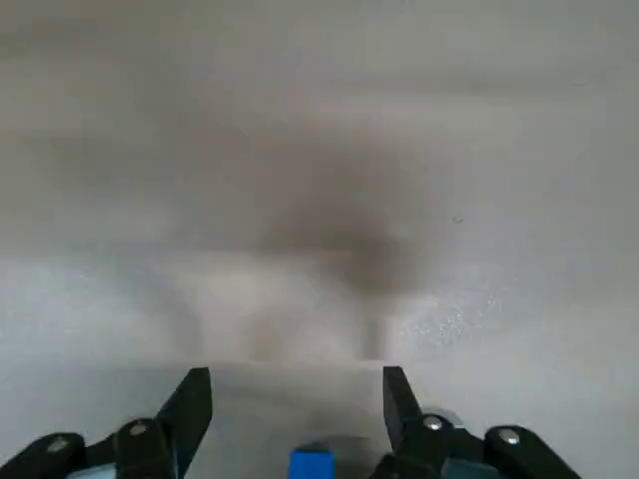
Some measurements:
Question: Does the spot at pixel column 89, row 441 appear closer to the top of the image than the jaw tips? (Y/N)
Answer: N.

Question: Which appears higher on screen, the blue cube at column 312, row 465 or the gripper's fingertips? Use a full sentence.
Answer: The gripper's fingertips are higher in the image.

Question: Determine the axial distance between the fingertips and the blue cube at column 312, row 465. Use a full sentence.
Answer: Moving straight along its axis, the tool tip reaches the level of the blue cube at column 312, row 465 after 0.2 in.

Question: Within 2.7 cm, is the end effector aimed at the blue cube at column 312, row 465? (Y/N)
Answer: N

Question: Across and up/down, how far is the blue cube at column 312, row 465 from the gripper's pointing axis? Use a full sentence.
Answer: The sideways and vertical offset from the gripper's axis to the blue cube at column 312, row 465 is 0.2 in right and 1.7 in down.

